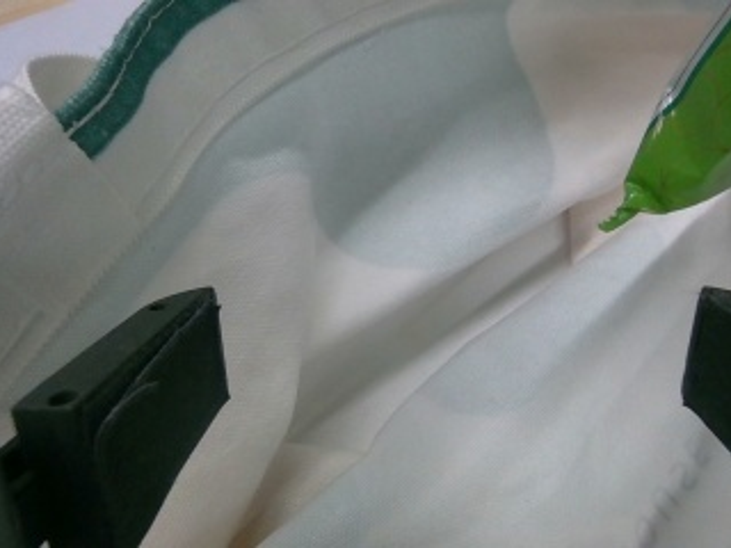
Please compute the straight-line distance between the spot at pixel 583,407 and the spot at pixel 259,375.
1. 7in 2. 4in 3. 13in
2
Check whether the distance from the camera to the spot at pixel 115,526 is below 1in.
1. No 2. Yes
1
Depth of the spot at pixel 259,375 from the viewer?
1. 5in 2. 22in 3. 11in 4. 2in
1
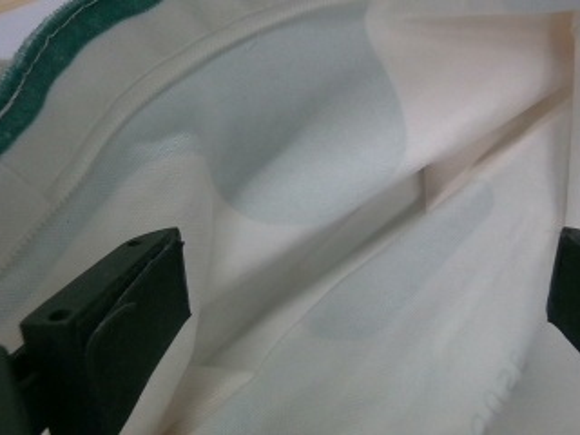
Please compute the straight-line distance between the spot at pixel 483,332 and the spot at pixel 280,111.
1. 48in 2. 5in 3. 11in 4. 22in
2
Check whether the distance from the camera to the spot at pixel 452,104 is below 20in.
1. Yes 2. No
1
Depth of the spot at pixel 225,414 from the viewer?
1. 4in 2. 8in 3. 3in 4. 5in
4
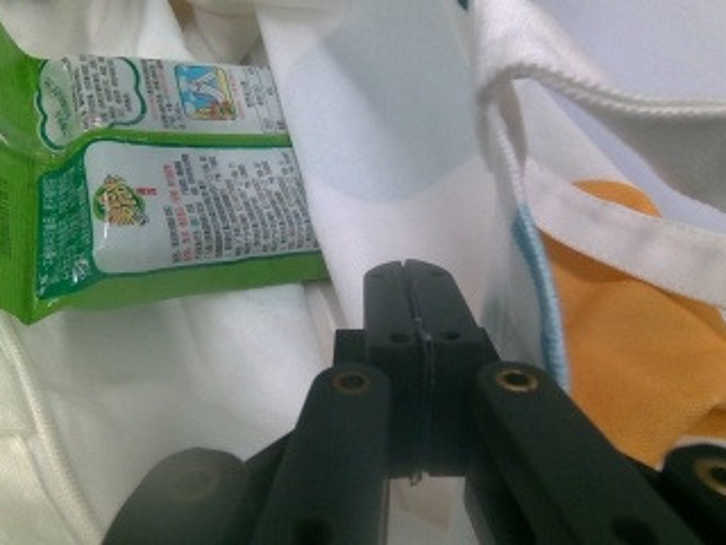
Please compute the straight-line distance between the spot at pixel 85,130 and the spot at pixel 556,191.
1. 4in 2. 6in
2
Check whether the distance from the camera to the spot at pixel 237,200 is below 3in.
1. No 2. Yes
1
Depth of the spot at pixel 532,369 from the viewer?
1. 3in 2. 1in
1
